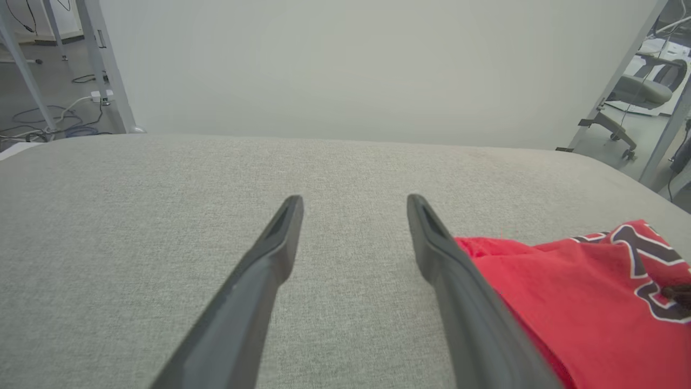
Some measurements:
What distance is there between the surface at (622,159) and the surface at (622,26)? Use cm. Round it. About 150 cm.
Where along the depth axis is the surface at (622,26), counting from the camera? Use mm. Its depth is about 575 mm.
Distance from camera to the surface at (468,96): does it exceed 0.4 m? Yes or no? yes
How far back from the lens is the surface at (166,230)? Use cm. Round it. The camera is 23 cm from the surface at (166,230).
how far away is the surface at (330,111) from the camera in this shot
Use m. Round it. Roughly 0.64 m.
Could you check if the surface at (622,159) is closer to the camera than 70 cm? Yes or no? no
